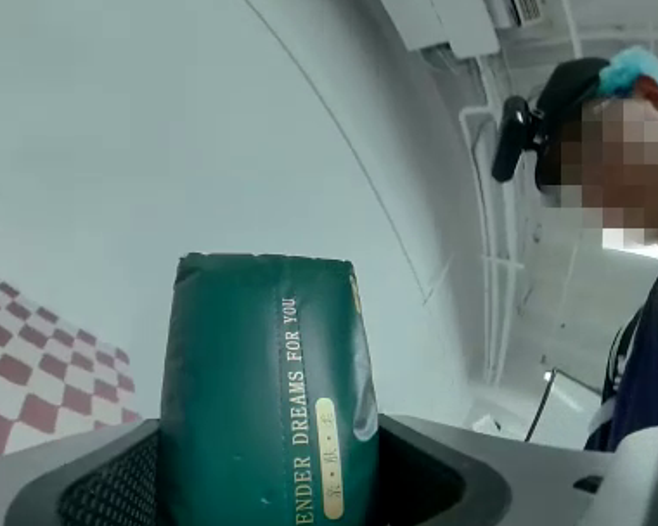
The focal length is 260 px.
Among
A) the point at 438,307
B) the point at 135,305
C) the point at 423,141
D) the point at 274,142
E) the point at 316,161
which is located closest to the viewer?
the point at 135,305

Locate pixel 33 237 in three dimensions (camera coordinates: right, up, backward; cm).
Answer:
(-82.5, 9.9, -45.3)

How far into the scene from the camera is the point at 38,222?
0.461 m

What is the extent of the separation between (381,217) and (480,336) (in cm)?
344.4

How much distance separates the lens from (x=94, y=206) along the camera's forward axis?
1.907ft

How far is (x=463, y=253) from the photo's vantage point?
2.732 meters

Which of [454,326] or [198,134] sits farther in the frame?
[454,326]

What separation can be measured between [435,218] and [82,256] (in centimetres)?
228.4

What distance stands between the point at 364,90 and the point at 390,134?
0.314 meters

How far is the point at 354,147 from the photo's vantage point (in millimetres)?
1368

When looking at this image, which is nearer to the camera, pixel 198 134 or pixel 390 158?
pixel 198 134

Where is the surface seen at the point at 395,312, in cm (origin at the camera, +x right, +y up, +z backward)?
(50.2, -36.0, -195.0)

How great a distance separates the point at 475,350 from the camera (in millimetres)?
4101

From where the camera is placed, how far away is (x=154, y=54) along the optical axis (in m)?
0.634

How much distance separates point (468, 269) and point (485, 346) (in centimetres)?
169.0

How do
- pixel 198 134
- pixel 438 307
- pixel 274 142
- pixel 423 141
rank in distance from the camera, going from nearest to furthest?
pixel 198 134, pixel 274 142, pixel 423 141, pixel 438 307

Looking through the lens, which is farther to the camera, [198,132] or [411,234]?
[411,234]

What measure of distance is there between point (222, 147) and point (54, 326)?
0.814m

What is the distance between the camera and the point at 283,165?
1.073m

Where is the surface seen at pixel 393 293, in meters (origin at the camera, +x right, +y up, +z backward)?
(0.466, -0.211, -1.883)

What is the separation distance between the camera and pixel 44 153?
447 millimetres

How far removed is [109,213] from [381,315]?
1663 mm

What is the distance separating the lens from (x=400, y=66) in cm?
164.2
